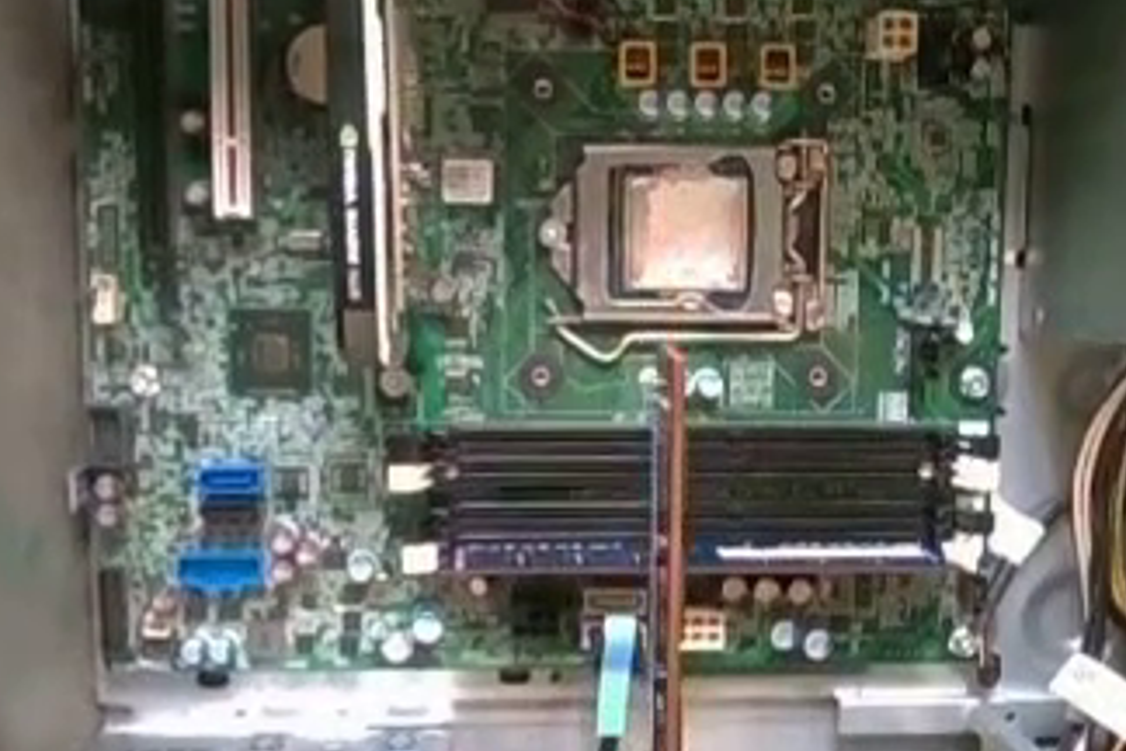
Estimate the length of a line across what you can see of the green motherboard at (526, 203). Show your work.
Physical size ~ 24.2 cm
Edge pixels: (88, 203), (999, 203)
Size in the image = 999 - 88 = 911 px
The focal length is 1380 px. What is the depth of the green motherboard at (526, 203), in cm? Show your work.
Distance = focal length * physical size / size in the image = 1380 * 24.2 / 911 = 36.7 cm
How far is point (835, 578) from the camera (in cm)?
37.4
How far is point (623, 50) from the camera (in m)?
0.35
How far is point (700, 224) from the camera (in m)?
0.36
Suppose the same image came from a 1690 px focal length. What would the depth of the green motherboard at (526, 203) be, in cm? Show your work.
Distance = focal length * physical size / size in the image = 1690 * 24.2 / 911 = 44.9 cm
